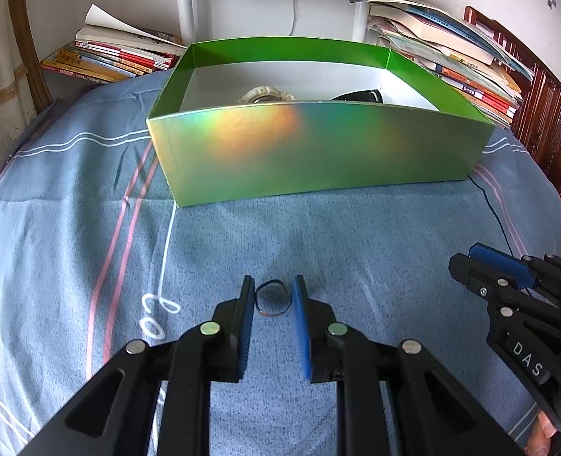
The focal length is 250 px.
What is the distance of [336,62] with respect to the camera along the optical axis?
268mm

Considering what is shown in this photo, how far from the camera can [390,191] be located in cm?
18.4

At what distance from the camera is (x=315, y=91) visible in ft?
0.97

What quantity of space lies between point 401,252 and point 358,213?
0.138 ft

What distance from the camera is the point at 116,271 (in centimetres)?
13.2

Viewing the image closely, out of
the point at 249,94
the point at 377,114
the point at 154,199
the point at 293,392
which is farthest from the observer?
the point at 249,94

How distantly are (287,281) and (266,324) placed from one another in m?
0.03

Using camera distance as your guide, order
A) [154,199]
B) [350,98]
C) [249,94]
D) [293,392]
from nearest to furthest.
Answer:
1. [293,392]
2. [154,199]
3. [249,94]
4. [350,98]

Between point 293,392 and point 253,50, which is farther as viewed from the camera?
point 253,50

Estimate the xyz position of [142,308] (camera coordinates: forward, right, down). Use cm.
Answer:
(12.2, -8.1, 4.8)

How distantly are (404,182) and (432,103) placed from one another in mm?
134

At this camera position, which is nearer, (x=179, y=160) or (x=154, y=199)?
(x=179, y=160)

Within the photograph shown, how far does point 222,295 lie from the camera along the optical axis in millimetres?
132

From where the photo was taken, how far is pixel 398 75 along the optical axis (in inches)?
10.33

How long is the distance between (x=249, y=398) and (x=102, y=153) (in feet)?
0.86

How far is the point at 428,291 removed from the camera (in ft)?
0.44

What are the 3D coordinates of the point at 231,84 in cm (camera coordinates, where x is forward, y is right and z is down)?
(27.3, -6.2, -18.4)

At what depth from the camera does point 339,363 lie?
68 mm

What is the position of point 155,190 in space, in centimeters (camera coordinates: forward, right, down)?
(17.6, -10.0, -3.0)

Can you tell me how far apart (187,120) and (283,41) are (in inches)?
8.61

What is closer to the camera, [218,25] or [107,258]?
[107,258]

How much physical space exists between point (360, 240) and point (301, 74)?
9.58 inches

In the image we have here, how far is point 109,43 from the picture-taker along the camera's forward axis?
0.24m
